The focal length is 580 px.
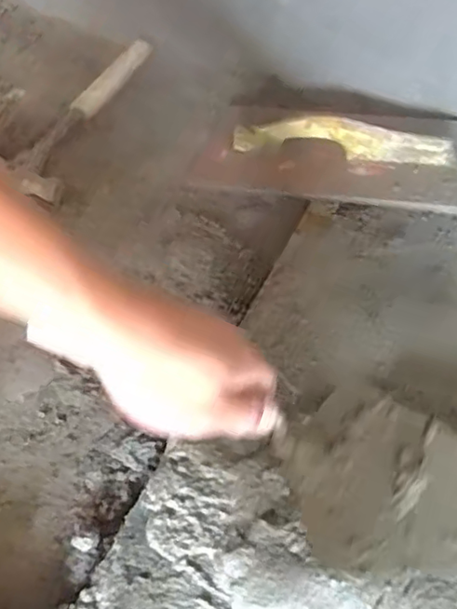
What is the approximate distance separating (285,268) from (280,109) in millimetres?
273

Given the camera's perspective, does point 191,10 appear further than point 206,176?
Yes

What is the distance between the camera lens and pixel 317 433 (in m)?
0.43

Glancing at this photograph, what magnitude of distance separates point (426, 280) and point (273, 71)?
409 millimetres

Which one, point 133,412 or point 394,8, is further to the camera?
point 394,8

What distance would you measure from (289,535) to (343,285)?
9.72 inches

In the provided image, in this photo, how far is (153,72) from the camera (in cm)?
80.7

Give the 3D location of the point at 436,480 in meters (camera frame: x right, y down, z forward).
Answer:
(0.137, 0.114, 0.402)

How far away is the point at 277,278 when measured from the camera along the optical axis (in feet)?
1.95

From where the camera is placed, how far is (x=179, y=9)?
83.9 cm

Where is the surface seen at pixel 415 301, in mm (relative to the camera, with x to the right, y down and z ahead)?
(184, -5, 580)

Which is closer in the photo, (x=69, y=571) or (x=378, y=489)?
(x=378, y=489)

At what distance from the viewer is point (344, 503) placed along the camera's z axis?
396mm

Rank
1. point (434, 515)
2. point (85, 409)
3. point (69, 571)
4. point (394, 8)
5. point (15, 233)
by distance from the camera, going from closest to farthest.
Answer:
point (15, 233) → point (434, 515) → point (69, 571) → point (85, 409) → point (394, 8)

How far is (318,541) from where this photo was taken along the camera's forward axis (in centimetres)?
39.0

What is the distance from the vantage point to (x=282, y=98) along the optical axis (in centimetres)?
76.6

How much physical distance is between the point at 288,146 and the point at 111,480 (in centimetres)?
41.7

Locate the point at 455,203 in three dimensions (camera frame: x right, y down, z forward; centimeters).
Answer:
(23.4, -10.5, 59.5)

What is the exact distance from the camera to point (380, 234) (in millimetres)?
626

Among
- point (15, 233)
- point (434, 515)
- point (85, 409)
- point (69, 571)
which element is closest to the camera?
point (15, 233)

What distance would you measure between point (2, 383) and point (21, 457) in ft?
0.25

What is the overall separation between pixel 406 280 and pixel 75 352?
37.6cm

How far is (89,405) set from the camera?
0.56 metres
